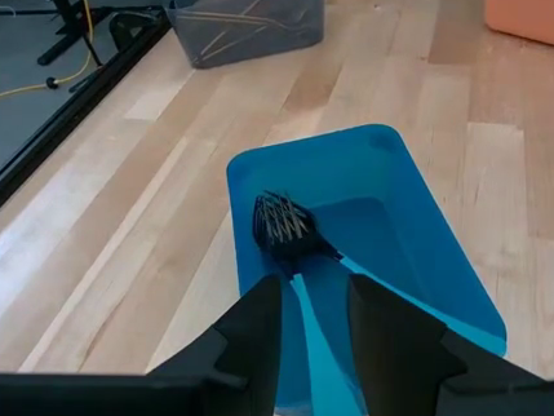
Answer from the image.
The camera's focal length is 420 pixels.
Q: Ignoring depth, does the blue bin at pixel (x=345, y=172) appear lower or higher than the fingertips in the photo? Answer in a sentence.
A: The blue bin at pixel (x=345, y=172) is higher in the photo.
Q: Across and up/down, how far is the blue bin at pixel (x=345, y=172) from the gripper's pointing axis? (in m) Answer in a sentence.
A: The gripper should go 0.046 metres to the right and 0.024 metres down.
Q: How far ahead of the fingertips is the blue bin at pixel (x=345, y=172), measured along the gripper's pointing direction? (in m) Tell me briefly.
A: Roughly 0.227 metres ahead of the tips.
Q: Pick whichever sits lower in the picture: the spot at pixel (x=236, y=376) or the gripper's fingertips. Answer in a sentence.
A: The spot at pixel (x=236, y=376) is lower in the picture.
